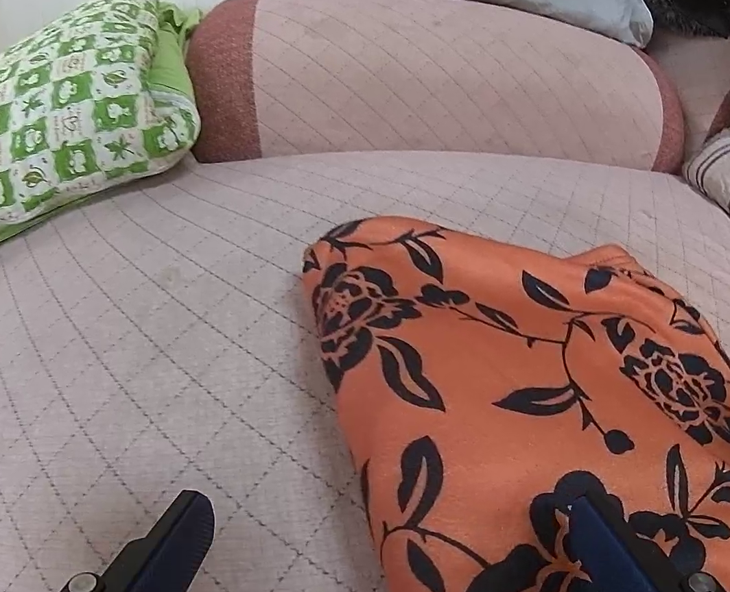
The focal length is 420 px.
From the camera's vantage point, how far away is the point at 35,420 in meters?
0.186

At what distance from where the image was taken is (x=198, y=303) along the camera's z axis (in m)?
0.263

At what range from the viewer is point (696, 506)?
100 millimetres

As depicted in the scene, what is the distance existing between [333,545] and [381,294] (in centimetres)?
11.1

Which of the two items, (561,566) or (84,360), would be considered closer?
(561,566)

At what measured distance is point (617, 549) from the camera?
0.221 ft

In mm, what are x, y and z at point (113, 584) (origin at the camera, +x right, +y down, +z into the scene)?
(-52, 53, 57)

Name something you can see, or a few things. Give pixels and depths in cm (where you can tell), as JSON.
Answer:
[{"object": "pale pink quilted diamond-stitch cover", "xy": [130, 341], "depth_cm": 23.6}, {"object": "green-and-white checked pillow", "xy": [20, 129]}]

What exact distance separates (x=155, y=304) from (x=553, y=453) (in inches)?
9.99

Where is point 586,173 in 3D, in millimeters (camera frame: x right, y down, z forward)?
(280, -170, 477)

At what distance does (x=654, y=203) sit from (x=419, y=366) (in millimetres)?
471

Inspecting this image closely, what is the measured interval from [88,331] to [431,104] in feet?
1.471

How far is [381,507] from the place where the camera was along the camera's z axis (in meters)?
0.121

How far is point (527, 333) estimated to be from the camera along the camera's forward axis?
0.544ft

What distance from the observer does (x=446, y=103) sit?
491mm

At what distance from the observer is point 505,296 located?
0.659ft

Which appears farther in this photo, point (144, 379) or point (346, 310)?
point (144, 379)

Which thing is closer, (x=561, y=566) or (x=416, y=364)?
(x=561, y=566)
